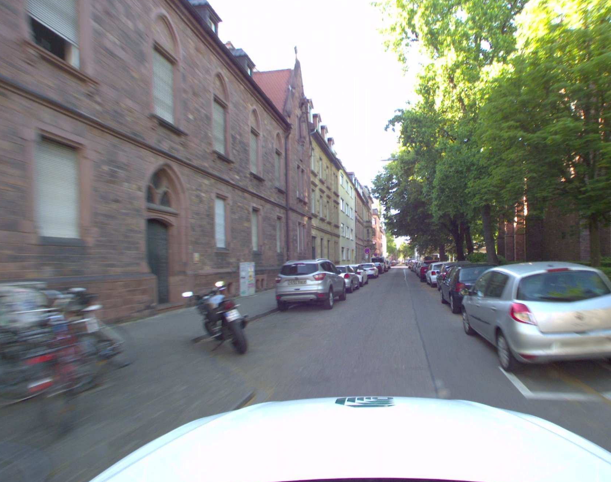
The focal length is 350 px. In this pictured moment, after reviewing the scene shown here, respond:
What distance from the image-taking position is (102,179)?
899 centimetres

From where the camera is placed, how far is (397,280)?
25.6 m

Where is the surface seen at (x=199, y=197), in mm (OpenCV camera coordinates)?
(-3458, -1429, 12908)

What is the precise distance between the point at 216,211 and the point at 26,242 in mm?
7314

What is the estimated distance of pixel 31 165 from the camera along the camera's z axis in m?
7.62

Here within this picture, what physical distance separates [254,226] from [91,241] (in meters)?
9.39

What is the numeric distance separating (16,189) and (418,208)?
29.7m

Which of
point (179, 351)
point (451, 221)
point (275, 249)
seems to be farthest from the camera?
point (451, 221)

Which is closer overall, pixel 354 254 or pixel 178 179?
pixel 178 179

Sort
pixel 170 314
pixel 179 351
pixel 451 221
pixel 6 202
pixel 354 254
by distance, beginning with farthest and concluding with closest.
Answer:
pixel 354 254, pixel 451 221, pixel 170 314, pixel 6 202, pixel 179 351

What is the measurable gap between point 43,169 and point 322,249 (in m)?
24.2

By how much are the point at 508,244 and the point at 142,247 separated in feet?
182

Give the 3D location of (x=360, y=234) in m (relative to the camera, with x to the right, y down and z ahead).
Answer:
(9.30, -1.00, 57.50)

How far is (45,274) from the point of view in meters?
7.70

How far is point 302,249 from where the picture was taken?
23.9 metres

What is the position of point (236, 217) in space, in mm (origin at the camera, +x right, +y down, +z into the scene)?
(-2713, -914, 15498)

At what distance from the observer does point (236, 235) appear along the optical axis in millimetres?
15440

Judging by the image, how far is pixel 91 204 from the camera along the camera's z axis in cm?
877

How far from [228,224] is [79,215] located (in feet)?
21.3

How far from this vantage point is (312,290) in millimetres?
11199

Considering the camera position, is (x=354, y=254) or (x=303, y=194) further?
(x=354, y=254)

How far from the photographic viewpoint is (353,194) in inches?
1935

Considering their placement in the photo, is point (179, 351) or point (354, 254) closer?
point (179, 351)
